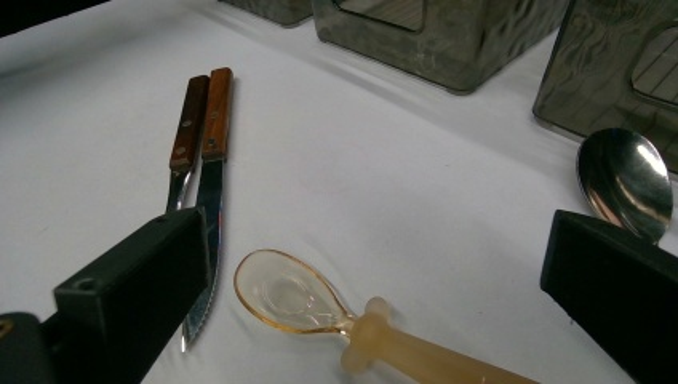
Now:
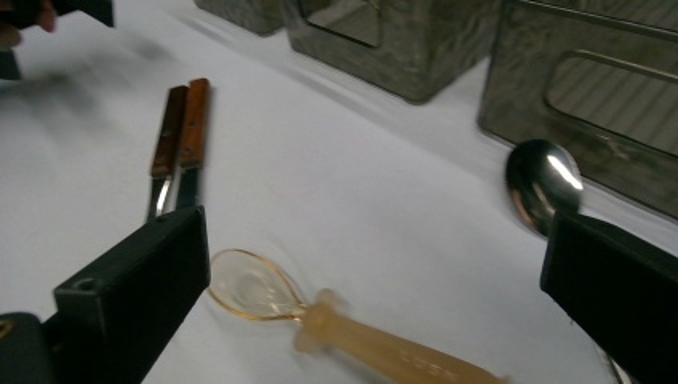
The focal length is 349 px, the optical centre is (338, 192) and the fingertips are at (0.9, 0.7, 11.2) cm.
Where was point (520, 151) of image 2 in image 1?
[600, 142]
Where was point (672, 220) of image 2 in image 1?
out of view
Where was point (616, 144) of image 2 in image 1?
out of view
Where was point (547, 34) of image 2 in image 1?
[636, 3]
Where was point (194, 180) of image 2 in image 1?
[219, 173]
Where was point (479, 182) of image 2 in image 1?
[543, 179]
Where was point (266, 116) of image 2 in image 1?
[294, 107]
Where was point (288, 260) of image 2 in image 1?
[328, 263]
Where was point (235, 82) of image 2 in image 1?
[259, 73]
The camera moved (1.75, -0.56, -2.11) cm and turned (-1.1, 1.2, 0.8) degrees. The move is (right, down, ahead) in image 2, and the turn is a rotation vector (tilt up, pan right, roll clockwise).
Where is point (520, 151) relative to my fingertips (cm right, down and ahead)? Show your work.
Match in image 1: (600, 142)
Lens distortion: small
With the camera's turn undone = (600, 142) rotated by (1.1, -1.2, -0.8) degrees = (589, 132)
Disparity in x = 589 - 520 = 69 px
Pixels from centre = 589 - 338 = 251 px
Depth = (focal length * move right - pixels from centre * move ahead) / disparity = (349 * 1.75 - 251 * (-2.11)) / 69 = (610.75 - (-529.61)) / 69 = 1140.36 / 69 = 16.5 cm
Right of the camera = (x - centre x) * depth / focal length = (520 - 338) * 16.5 / 349 = 8.6 cm
Down from the camera = (y - centre y) * depth / focal length = (151 - 192) * 16.5 / 349 = -1.9 cm
Offset = (right, down, depth) - fingertips = (8.6, -1.9, 16.5) - (0.9, 0.7, 11.2) = (7.7, -2.6, 5.3) cm
Between the fingers? no
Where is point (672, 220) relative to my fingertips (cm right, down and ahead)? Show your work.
Match in image 1: out of view, so can't triangulate
Depth by eye: about 15.6 cm
Right of the camera: about 15.1 cm
Down from the camera: about 1.3 cm
Offset = (right, down, depth) - fingertips = (15.1, 1.3, 15.6) - (0.9, 0.7, 11.2) = (14.2, 0.6, 4.4) cm
Between the fingers? no
